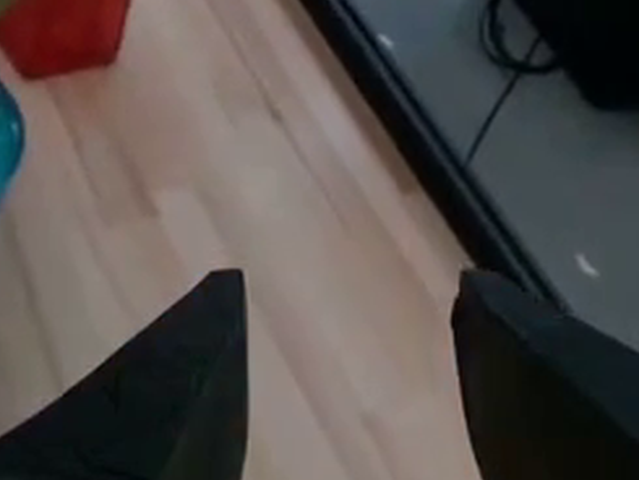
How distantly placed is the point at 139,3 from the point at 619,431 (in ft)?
1.356

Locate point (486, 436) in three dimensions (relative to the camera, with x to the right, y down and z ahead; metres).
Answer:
(0.018, 0.021, 0.096)

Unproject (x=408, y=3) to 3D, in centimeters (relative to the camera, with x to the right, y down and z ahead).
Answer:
(23.5, -63.0, 222.0)

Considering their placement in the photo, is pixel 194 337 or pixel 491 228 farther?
pixel 491 228

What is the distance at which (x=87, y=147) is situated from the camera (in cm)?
36.6

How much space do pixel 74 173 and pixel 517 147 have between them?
1860 mm

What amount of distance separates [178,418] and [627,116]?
2.564m

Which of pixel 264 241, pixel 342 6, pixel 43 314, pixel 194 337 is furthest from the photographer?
pixel 342 6

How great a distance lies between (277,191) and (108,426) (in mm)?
338

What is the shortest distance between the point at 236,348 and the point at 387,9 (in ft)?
7.111

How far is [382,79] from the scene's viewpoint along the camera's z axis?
1.545 feet

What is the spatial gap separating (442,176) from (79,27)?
0.654ft

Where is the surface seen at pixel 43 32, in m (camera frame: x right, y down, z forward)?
(-0.121, -0.091, 0.358)

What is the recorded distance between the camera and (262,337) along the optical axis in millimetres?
350

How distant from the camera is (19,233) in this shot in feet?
1.070

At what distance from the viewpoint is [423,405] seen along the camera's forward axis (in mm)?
368

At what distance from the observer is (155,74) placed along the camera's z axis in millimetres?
411

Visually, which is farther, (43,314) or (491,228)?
(491,228)

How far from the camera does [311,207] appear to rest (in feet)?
1.334

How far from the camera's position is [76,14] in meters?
0.360

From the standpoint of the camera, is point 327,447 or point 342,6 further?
point 342,6

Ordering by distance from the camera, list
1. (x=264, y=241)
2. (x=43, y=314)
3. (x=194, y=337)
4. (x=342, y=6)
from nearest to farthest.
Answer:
(x=194, y=337) → (x=43, y=314) → (x=264, y=241) → (x=342, y=6)

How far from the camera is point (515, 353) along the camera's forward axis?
87mm
